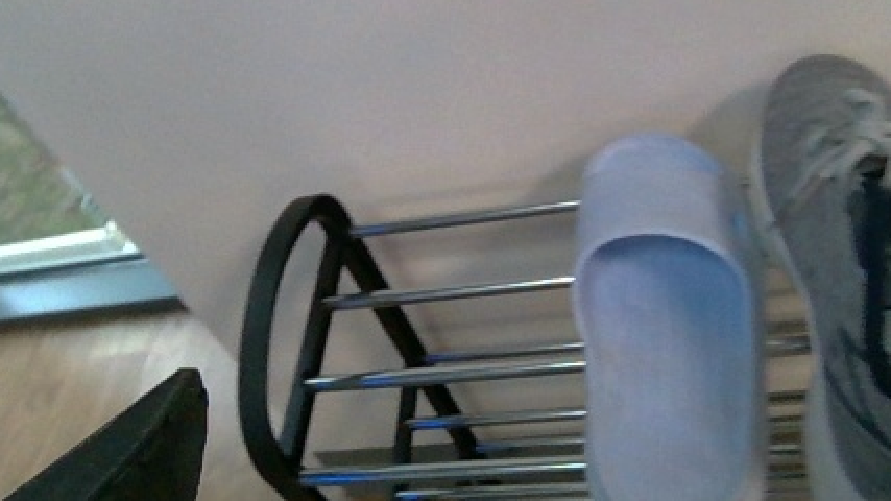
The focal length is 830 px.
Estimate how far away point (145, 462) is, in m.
0.082
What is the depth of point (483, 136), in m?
0.499
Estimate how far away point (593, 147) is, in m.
0.492
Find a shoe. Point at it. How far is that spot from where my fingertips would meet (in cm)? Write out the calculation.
Where the fingertips would meet: at (550, 401), depth ≈ 10.0 cm
Shoe: at (666, 303), depth ≈ 41.5 cm
Ahead = object depth − fingertip depth = 41.5 − 10.0 = 31.5 cm
Right of the fingertips ≈ 8.3 cm
Down from the fingertips ≈ 2.2 cm
Straight-line distance = √(ahead² + right² + down²) = √(31.5² + 8.3² + 2.2²) = 32.6 cm
